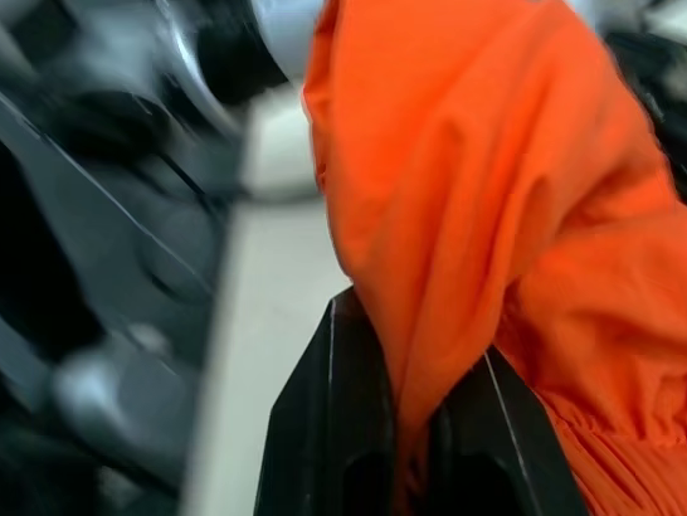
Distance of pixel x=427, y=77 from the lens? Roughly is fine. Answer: It's about 8 cm away.
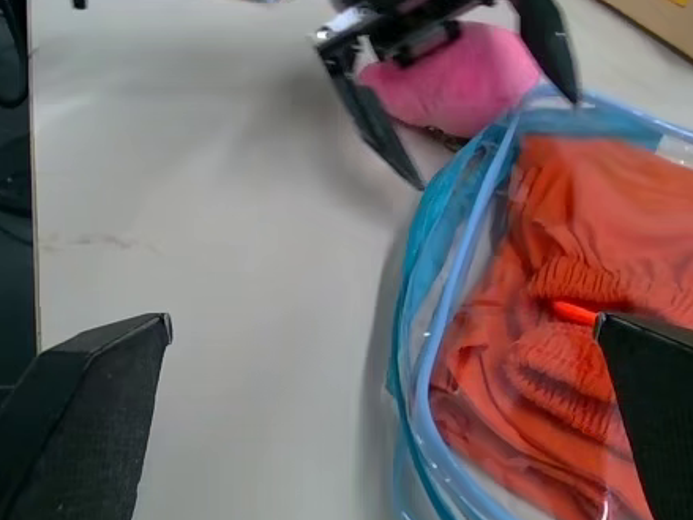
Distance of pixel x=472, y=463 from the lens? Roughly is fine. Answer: It's about 20 cm away.
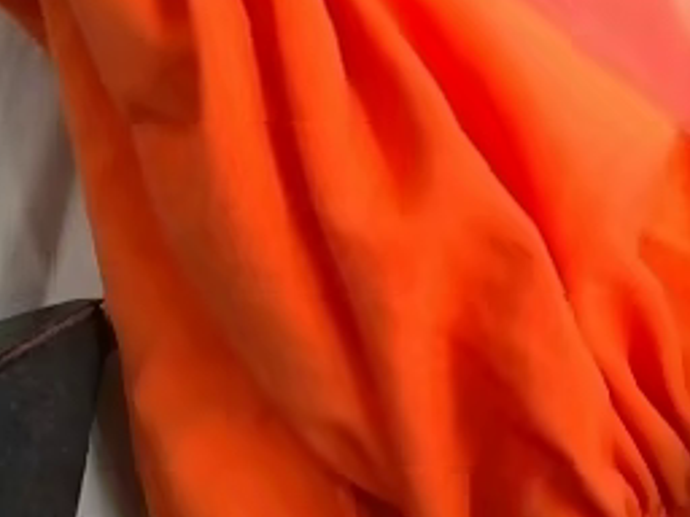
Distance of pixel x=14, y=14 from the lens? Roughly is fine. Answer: It's about 11 cm away.
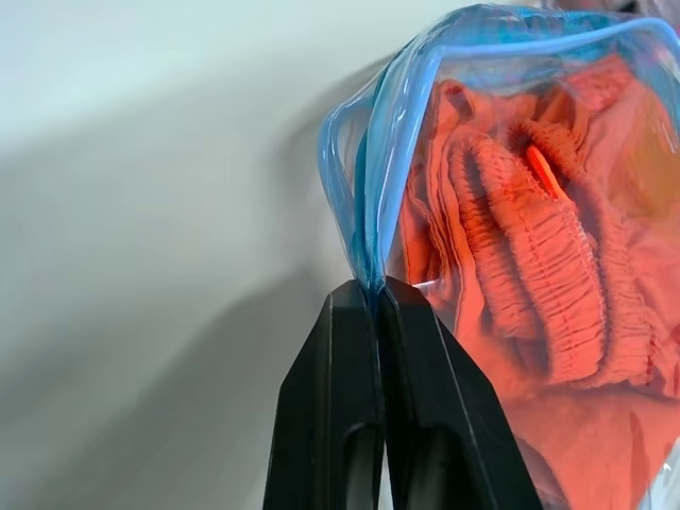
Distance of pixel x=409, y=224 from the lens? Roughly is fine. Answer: It's about 12 cm away.
